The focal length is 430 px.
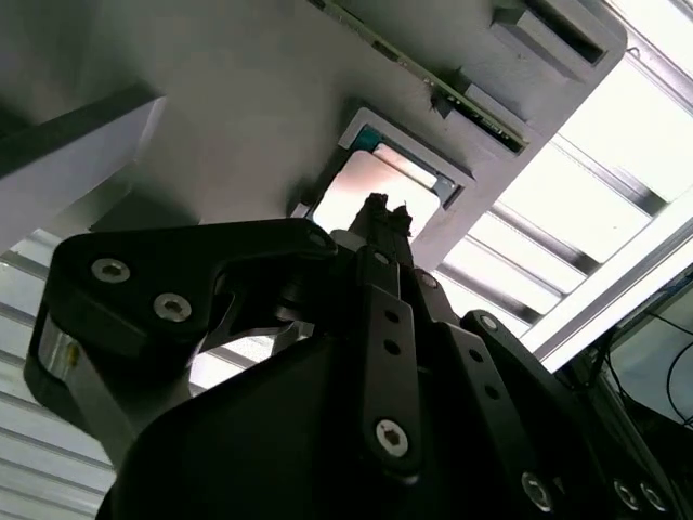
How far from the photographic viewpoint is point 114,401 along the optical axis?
0.066 meters

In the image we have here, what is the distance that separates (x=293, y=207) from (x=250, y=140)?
0.035 meters

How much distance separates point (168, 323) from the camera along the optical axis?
0.071 metres

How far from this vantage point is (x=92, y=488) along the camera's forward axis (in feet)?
1.112

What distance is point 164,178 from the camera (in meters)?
0.191

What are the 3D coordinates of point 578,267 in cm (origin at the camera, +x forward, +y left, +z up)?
(22.0, -12.1, -0.5)

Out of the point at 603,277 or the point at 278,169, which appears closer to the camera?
the point at 278,169

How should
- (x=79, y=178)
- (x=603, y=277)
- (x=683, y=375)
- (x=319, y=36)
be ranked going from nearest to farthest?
(x=79, y=178), (x=319, y=36), (x=603, y=277), (x=683, y=375)

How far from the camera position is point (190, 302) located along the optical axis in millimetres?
77

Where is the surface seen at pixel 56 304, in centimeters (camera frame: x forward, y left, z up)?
(7.2, 4.8, -0.8)

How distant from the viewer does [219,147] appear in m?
0.184

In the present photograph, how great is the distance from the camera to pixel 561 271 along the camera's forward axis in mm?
220

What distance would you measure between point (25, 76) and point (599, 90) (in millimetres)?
232

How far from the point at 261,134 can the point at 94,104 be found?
0.202ft

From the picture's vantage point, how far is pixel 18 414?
29.4cm

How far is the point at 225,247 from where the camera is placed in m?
0.096

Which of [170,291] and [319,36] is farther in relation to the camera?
[319,36]

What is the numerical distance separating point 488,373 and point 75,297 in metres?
0.079

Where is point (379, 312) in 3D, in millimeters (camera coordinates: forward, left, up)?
(92, -7, -12)

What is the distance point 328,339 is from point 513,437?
0.127ft

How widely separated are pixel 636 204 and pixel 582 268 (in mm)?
40

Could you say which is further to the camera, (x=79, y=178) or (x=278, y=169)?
(x=278, y=169)

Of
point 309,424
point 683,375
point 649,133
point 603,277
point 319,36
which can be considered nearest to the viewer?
point 309,424
